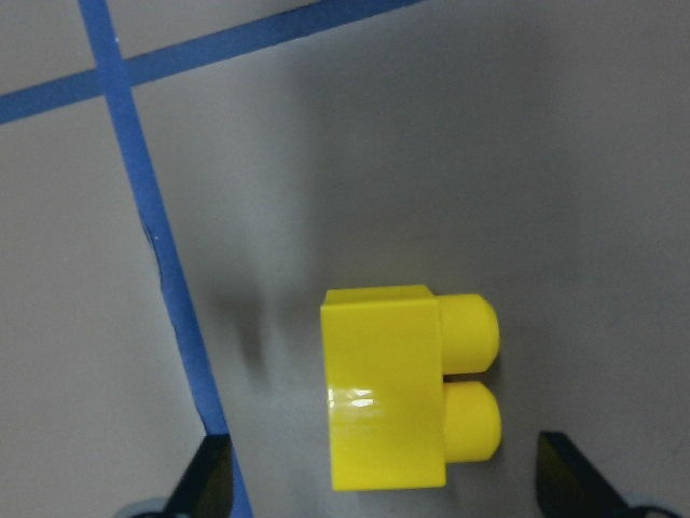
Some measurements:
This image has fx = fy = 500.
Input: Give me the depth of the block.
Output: 15.7 centimetres
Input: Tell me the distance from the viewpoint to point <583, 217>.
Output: 18.0 centimetres
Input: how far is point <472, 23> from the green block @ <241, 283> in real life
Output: not in this picture
